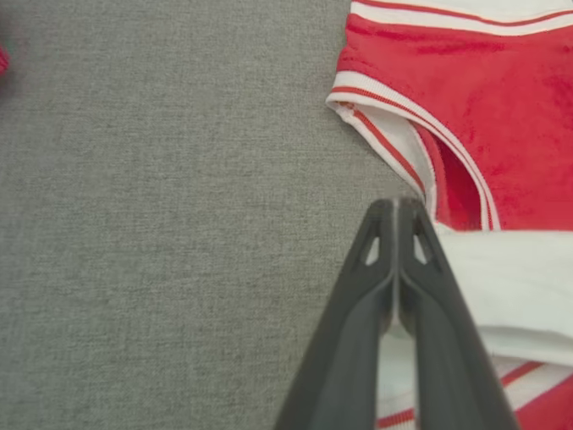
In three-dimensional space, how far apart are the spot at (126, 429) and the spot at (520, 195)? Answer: around 18.0cm
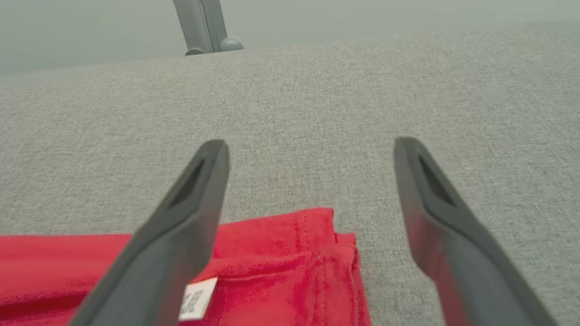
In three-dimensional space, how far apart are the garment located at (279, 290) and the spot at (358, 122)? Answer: around 13.6cm
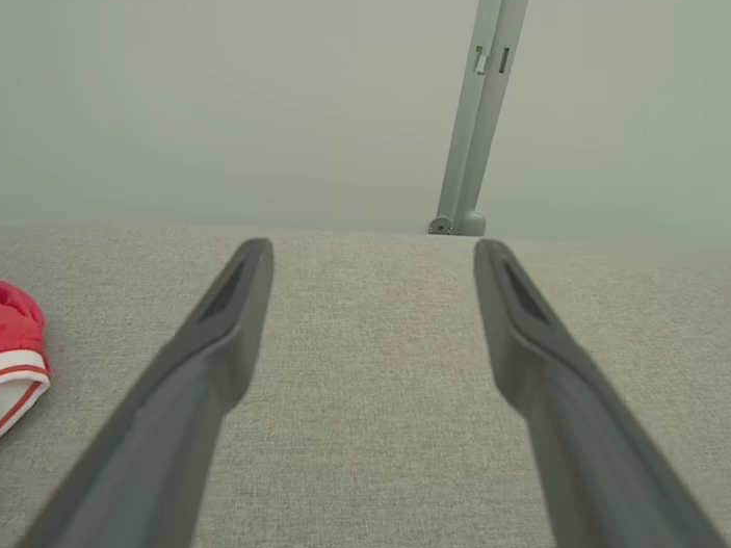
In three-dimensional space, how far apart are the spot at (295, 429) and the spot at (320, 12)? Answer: around 53.7cm
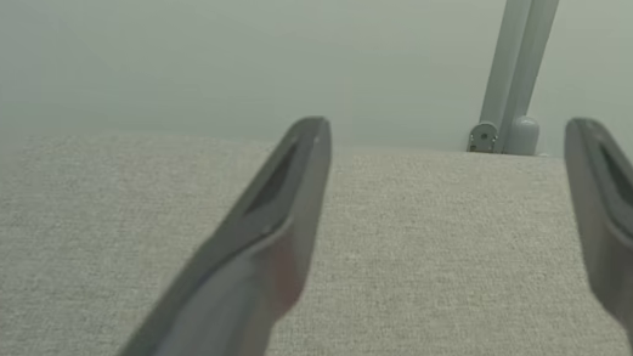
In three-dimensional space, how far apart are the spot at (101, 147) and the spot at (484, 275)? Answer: around 26.1cm
